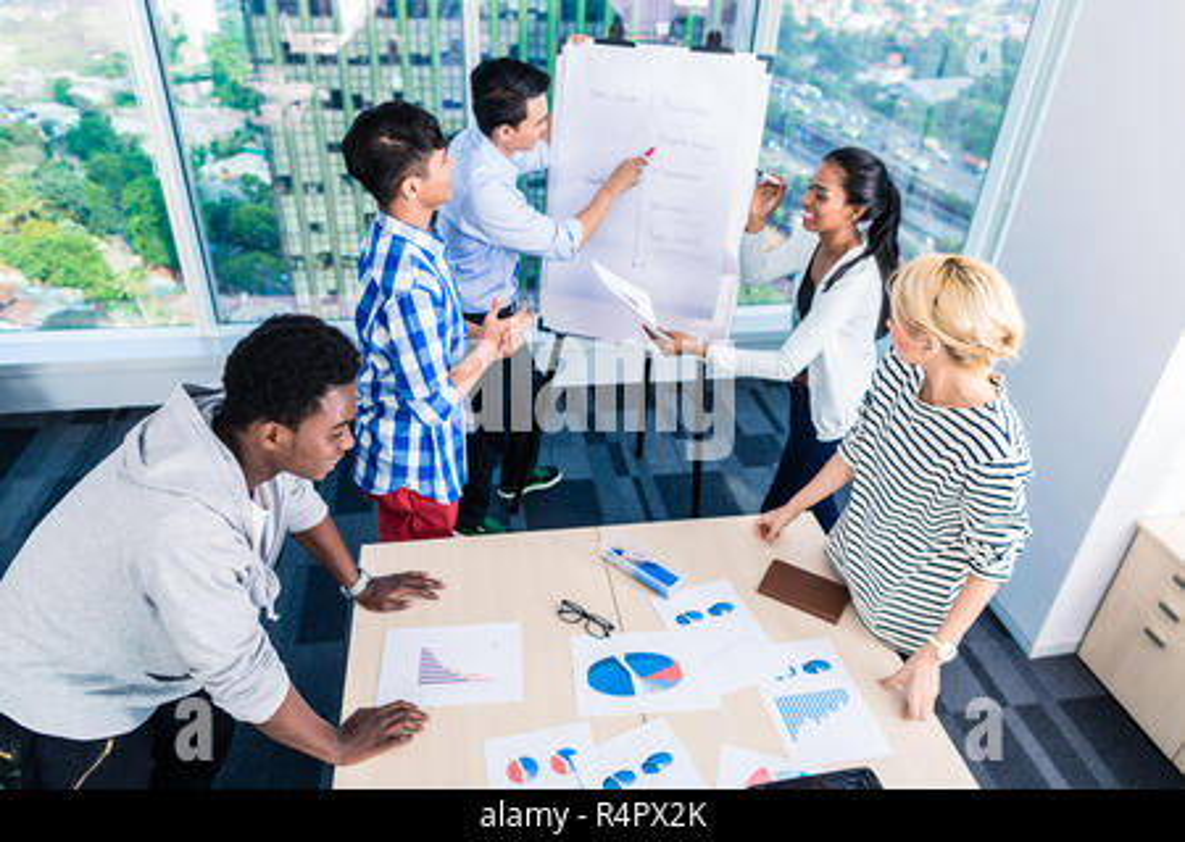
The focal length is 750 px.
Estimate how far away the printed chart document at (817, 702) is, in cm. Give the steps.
Edges: (789, 642), (845, 763)
True size parallel to the image plane: about 25.6 cm
Size in the image = sqrt((845 - 789)^2 + (763 - 642)^2) = 133 px
Depth = focal length * true size / size in the image = 750 * 25.6 / 133 = 144.4 cm
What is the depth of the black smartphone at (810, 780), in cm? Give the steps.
Edges: (751, 787), (882, 787)
True size parallel to the image plane: about 22.7 cm
Size in the image = 882 - 751 = 131 px
Depth = focal length * true size / size in the image = 750 * 22.7 / 131 = 130.0 cm
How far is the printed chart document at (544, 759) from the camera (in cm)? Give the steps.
Edges: (483, 751), (590, 751)
True size parallel to the image plane: about 19.1 cm
Size in the image = 590 - 483 = 107 px
Depth = focal length * true size / size in the image = 750 * 19.1 / 107 = 133.9 cm
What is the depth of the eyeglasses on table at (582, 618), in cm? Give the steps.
Edges: (557, 605), (612, 634)
True size parallel to the image plane: about 13.2 cm
Size in the image = sqrt((612 - 557)^2 + (634 - 605)^2) = 62 px
Depth = focal length * true size / size in the image = 750 * 13.2 / 62 = 159.7 cm
